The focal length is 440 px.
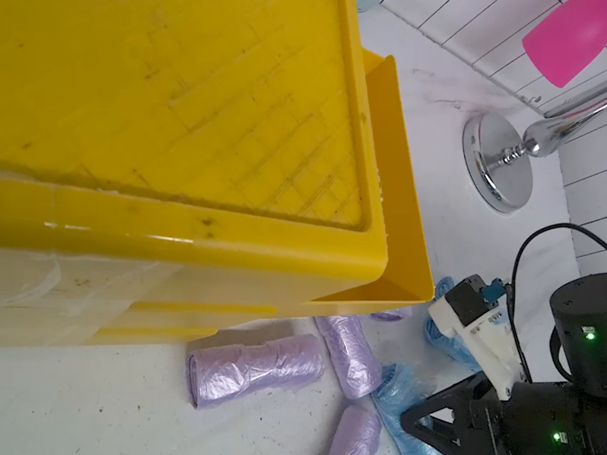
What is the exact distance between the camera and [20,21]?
0.371 ft

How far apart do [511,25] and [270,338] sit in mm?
604

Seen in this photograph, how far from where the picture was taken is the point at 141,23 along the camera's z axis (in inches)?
5.24

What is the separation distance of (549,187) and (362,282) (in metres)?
0.739

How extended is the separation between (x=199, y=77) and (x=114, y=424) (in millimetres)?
245

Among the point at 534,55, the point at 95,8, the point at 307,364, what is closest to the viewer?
the point at 95,8

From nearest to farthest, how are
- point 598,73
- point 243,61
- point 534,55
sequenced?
1. point 243,61
2. point 534,55
3. point 598,73

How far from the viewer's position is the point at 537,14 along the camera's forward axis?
67.3 cm

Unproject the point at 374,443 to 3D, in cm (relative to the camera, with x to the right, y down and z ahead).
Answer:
(6.2, 17.5, 37.0)

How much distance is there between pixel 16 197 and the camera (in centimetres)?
9.9

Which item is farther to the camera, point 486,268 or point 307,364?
point 486,268

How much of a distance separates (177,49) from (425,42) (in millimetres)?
597

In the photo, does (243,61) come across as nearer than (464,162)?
Yes

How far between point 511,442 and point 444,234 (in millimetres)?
280

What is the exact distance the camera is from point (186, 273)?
134 mm

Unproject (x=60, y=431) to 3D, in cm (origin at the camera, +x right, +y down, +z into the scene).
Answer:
(-15.3, 12.1, 27.3)

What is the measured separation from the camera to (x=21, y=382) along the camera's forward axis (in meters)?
0.268

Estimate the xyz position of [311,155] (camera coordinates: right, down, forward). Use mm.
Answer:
(3, -24, 159)

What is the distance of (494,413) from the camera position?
329mm

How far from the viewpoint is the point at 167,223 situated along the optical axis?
0.386 feet

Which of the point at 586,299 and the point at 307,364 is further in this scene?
the point at 307,364

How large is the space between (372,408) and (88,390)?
0.837 ft

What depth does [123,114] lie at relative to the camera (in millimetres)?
122
